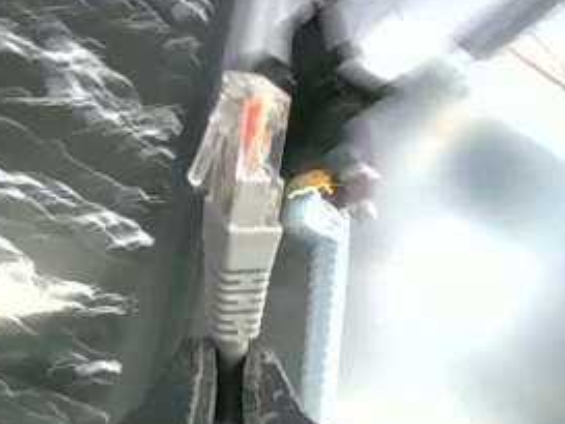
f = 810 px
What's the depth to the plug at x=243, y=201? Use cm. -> 12.3 centimetres
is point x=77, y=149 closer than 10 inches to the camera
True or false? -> false
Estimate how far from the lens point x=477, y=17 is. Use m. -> 0.540 metres
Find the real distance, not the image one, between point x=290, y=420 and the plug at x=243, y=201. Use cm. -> 3.5 centimetres
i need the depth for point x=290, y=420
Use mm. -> 104 millimetres
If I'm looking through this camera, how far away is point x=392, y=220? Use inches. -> 30.7 inches
